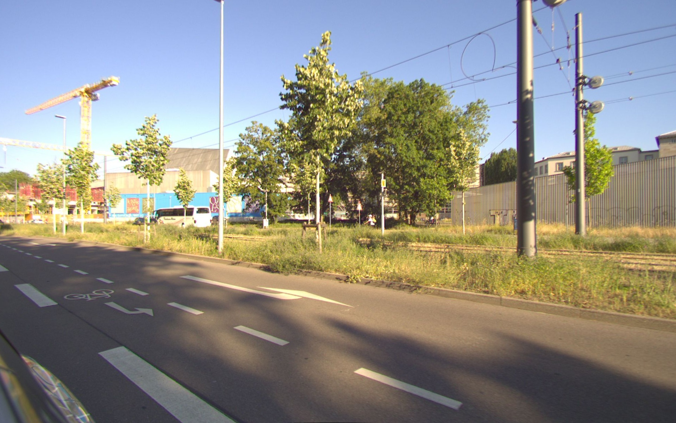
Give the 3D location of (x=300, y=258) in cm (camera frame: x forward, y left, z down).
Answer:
(824, 75, 111)

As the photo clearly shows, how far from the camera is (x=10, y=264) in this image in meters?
11.2

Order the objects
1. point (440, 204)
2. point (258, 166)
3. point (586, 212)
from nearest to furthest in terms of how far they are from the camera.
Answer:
point (586, 212) < point (440, 204) < point (258, 166)

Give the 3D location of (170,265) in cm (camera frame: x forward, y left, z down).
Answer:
(1037, 479, 157)

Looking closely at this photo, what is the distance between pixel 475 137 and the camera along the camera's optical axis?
5294 cm

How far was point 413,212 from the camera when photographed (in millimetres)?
38873

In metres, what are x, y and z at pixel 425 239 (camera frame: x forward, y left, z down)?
(17.41, -4.59, 1.39)

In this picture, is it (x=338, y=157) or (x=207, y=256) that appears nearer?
(x=207, y=256)

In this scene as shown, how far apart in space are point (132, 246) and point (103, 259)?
3.57m

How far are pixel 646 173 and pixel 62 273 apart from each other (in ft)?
126

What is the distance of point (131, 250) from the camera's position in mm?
15041

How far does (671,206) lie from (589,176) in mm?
8353

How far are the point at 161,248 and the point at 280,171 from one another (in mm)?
33587

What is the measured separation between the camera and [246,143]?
50.0 m

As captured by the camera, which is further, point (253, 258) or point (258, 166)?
point (258, 166)

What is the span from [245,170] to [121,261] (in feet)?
125

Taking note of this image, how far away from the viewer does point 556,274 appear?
6085 mm

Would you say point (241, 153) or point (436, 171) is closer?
point (436, 171)

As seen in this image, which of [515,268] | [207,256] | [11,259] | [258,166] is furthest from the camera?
[258,166]

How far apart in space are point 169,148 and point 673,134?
106 m

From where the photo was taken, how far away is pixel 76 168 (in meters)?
23.1

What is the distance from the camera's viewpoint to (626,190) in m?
29.7

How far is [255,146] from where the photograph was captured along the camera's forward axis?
49.0m
